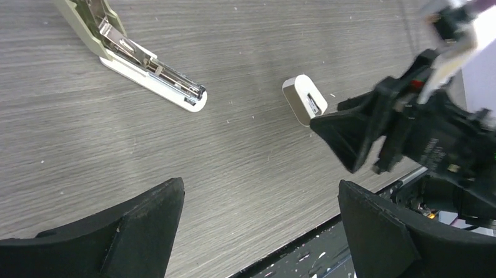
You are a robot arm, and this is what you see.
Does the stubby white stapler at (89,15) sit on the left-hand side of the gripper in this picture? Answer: Yes
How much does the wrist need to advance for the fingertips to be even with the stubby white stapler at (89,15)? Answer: 0.107 meters
